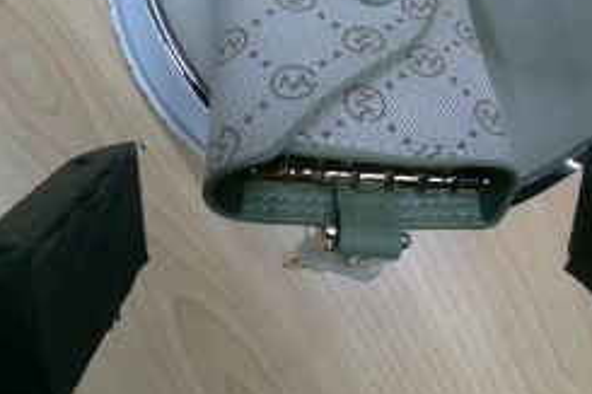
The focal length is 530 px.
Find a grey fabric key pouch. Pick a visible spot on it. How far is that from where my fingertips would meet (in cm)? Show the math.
Where the fingertips would meet: pixel (352, 165), depth ≈ 11.2 cm
Grey fabric key pouch: pixel (358, 146), depth ≈ 9.9 cm
Forward = object depth − fingertip depth = 9.9 − 11.2 = -1.3 cm
Right of the fingertips ≈ 0.0 cm
Down from the fingertips ≈ -0.4 cm
Distance = √(forward² + right² + down²) = √((-1.3)² + 0.0² + (-0.4)²) = 1.4 cm
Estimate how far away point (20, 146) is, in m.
0.178
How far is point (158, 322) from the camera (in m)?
0.196
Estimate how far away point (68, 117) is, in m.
0.180
